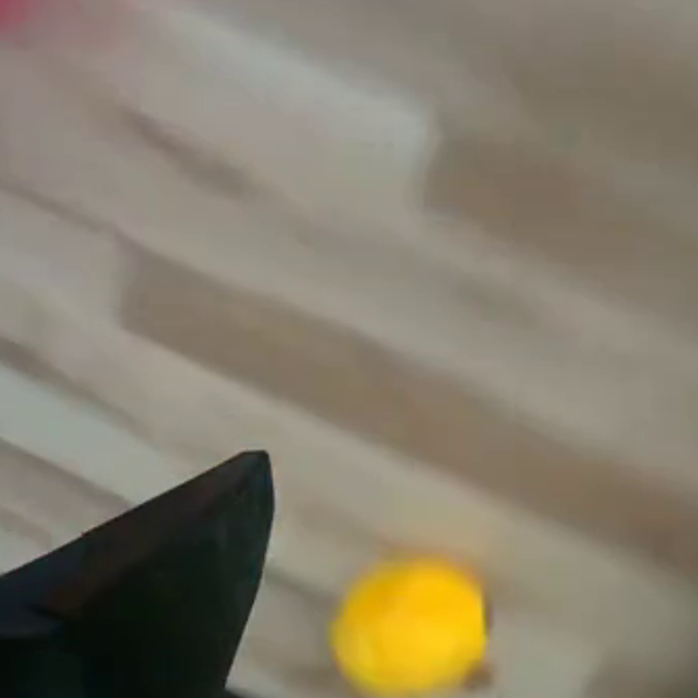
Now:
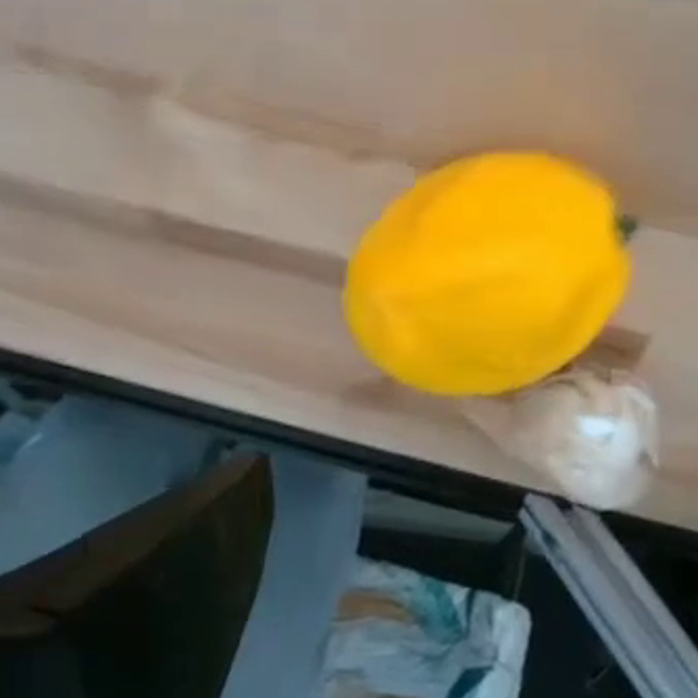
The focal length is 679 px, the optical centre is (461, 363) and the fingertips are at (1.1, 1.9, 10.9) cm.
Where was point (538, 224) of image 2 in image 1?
[447, 607]
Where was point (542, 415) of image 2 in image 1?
out of view
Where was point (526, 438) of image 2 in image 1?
out of view
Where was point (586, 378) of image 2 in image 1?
[457, 692]
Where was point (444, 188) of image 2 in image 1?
[402, 580]
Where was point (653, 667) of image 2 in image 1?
out of view
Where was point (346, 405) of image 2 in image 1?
[288, 681]
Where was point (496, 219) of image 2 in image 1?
[427, 601]
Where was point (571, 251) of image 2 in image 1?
[461, 624]
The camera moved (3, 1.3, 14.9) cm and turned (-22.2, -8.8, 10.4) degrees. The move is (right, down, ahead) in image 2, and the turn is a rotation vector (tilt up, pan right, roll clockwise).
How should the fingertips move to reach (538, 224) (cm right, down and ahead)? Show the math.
Same point in image 1: (447, 607)
Lens distortion: small
With the camera's turn undone = (447, 607) rotated by (22.2, 8.8, -10.4) degrees = (569, 325)
Parallax in y = 325 - 224 = 101 px
Pixels from centre = 325 - 363 = -38 px
Depth = (focal length * move down - pixels from centre * move ahead) / parallax = (679 * 1.3 - (-38) * 14.9) / 101 = (882.7 - (-566.2)) / 101 = 1448.9 / 101 = 14.3 cm
Right of the camera = (x - centre x) * depth / focal length = (538 - 461) * 14.3 / 679 = 1.6 cm
Down from the camera = (y - centre y) * depth / focal length = (224 - 363) * 14.3 / 679 = -2.9 cm
Offset = (right, down, depth) - fingertips = (1.6, -2.9, 14.3) - (1.1, 1.9, 10.9) = (0.5, -4.8, 3.4) cm
Would the fingertips close on that exact spot? no
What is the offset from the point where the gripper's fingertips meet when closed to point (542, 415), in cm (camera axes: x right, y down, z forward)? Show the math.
Same point in image 1: out of view, so can't triangulate
Depth ~ 19.0 cm
Right of the camera = (x - centre x) * depth / focal length = (542 - 461) * 19.0 / 679 = 2.3 cm
Down from the camera = (y - centre y) * depth / focal length = (415 - 363) * 19.0 / 679 = 1.5 cm
Offset = (right, down, depth) - fingertips = (2.3, 1.5, 19.0) - (1.1, 1.9, 10.9) = (1.2, -0.4, 8.1) cm
Would the fingertips close on that exact spot? no
